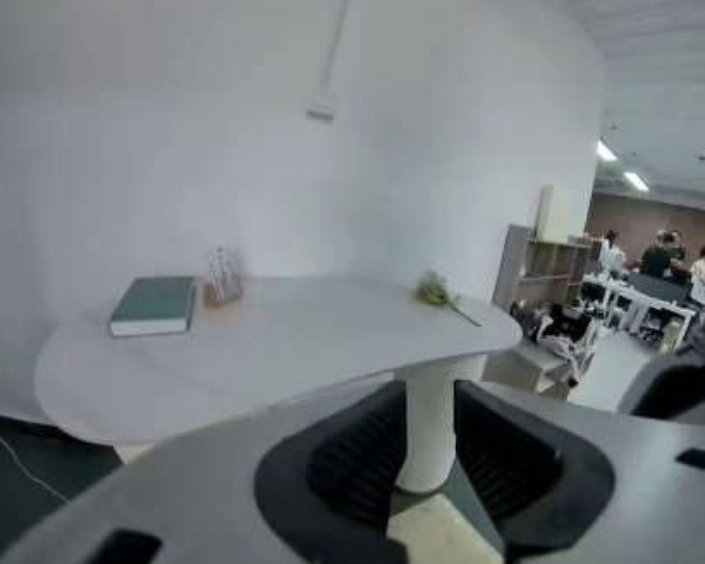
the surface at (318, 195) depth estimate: 35.8 in
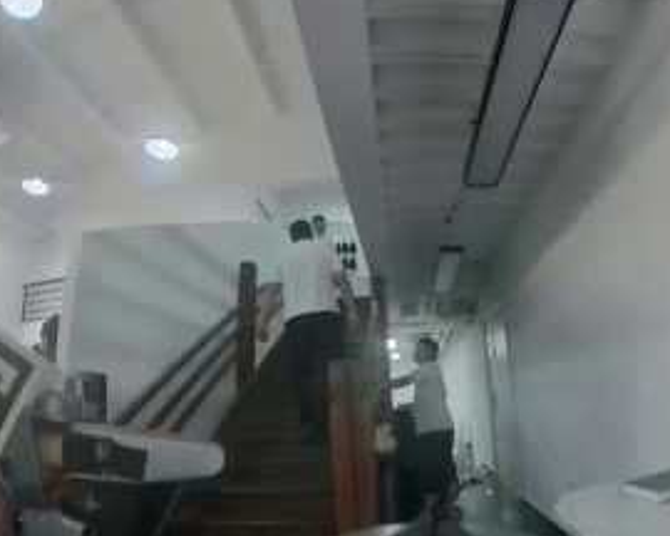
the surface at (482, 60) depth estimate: 63.8 in
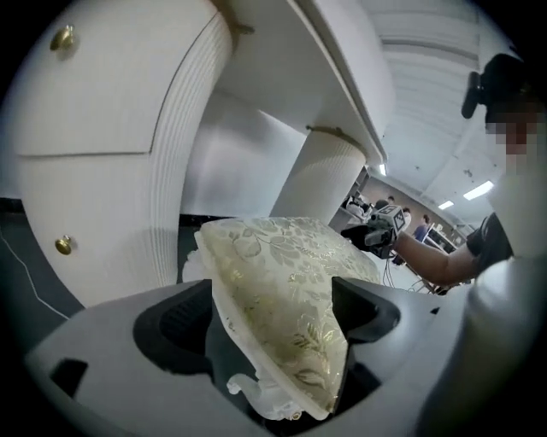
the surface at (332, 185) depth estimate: 19.2 in
